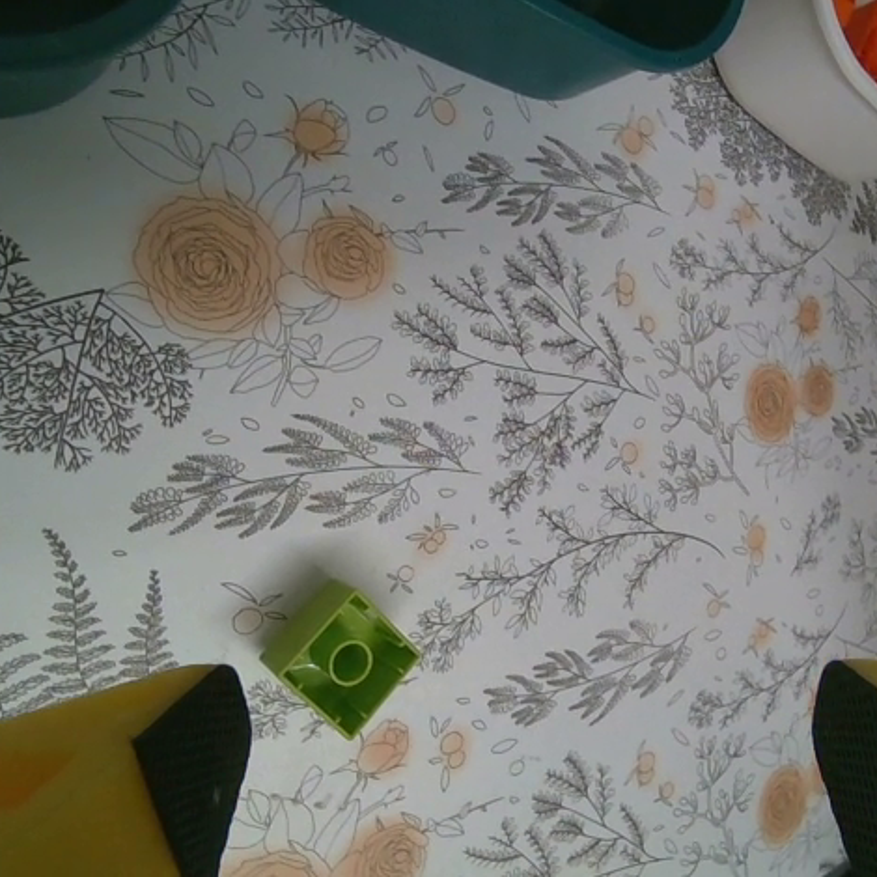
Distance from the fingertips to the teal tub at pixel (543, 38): 19 centimeters.
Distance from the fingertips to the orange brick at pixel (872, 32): 40 centimeters.
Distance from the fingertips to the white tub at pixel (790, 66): 30 centimeters.
